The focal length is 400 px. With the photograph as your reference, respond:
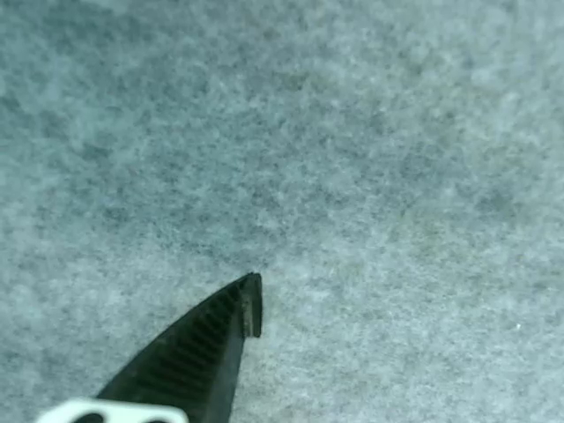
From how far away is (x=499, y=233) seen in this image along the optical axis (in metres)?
0.128

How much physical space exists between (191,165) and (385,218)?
0.205ft

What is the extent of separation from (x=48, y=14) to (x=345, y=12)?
3.15 inches

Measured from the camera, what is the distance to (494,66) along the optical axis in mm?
112

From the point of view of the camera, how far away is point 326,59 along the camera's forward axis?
0.111 meters

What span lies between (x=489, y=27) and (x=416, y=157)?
0.039m

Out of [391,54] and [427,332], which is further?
[427,332]

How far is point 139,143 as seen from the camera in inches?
4.63

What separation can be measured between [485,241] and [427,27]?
0.068 metres

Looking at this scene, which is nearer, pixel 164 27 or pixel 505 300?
pixel 164 27

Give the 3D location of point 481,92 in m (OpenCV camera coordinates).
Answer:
(0.054, -0.034, 0.114)

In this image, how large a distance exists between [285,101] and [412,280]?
2.81 inches

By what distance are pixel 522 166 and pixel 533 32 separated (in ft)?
0.124

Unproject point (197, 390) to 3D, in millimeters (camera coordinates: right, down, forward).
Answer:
(-20, 37, 83)

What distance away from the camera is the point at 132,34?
4.29 inches

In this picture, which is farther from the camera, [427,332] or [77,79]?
[427,332]

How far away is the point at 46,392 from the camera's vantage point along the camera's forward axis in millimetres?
140

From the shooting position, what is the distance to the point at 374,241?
0.128 metres

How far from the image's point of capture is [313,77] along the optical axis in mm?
113

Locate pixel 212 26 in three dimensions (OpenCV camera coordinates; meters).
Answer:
(-0.022, -0.050, 0.109)

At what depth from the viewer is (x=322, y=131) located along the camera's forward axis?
0.386 ft
